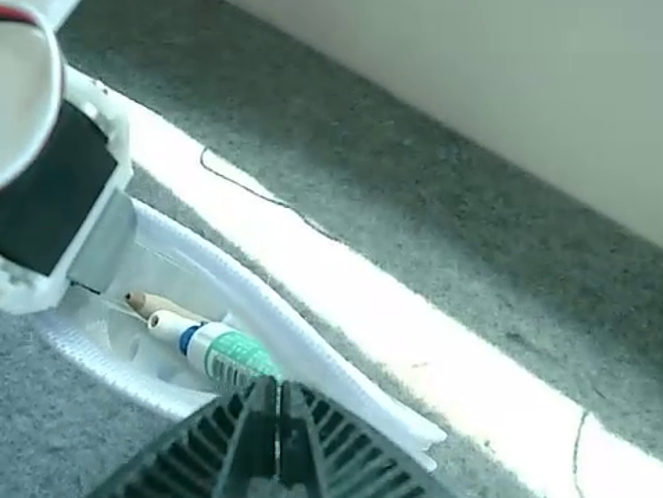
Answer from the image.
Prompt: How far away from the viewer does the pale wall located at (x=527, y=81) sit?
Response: Depth: 43.8cm.

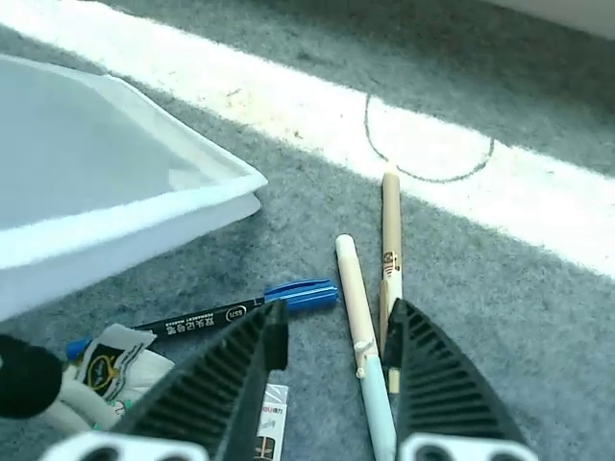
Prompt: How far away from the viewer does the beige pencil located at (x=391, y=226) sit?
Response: Depth: 26.3cm.

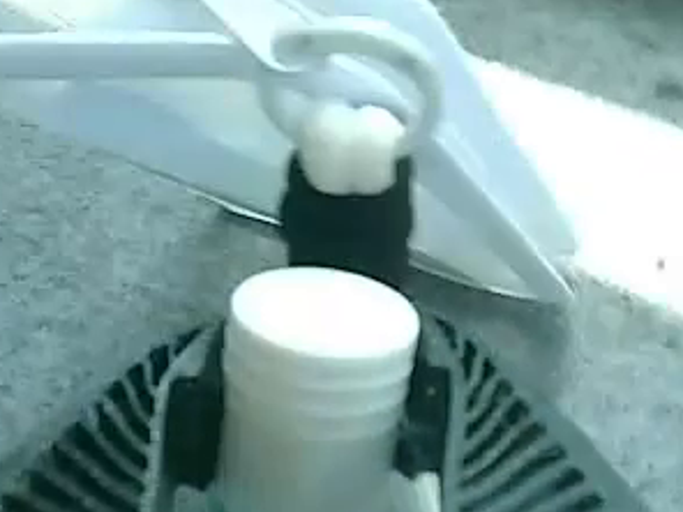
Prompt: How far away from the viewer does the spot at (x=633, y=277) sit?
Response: Depth: 32.5cm.

